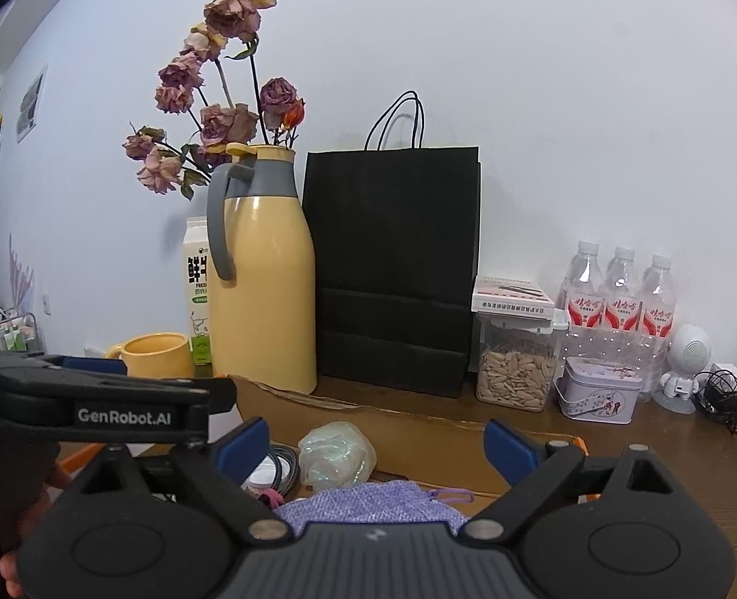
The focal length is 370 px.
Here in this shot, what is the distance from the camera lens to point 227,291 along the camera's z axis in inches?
15.55

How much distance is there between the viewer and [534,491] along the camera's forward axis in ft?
0.206

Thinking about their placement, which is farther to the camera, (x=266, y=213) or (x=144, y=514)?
(x=266, y=213)

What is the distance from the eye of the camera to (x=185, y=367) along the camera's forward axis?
1.353 feet

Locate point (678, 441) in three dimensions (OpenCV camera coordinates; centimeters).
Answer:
(40.2, 17.1, 32.1)

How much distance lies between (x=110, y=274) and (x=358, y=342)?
838 millimetres

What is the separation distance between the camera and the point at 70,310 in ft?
3.337

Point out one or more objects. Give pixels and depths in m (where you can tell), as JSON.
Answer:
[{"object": "wooden table", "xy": [673, 463]}, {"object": "purple cloth", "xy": [372, 505], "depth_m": 0.164}]

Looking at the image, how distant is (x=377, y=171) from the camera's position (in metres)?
0.482

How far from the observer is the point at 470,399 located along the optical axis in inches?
18.34

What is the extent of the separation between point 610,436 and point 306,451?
360 mm

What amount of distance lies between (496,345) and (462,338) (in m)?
0.045

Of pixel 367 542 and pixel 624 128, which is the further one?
pixel 624 128

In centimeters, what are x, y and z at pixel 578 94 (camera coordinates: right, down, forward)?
(32.6, -33.5, 44.7)

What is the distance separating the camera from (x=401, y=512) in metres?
0.160

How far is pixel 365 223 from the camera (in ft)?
1.635

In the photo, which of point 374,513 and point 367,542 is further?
point 374,513

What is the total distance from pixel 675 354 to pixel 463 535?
1.886ft
